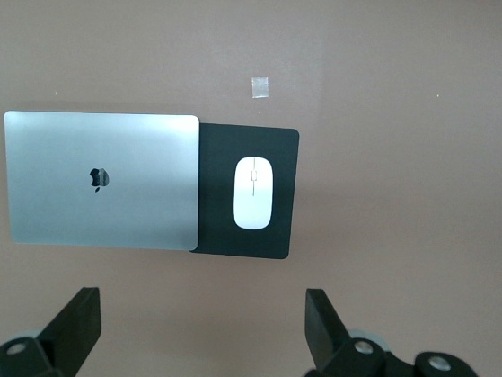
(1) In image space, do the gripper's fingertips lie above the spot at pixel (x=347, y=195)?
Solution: No
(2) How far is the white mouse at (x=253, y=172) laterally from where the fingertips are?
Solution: Right: 5.3 cm
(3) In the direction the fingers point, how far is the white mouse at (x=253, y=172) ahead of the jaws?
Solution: 37.1 cm
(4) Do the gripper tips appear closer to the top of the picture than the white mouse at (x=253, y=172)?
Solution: No
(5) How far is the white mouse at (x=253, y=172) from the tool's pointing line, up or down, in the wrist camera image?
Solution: Up: 1.9 cm
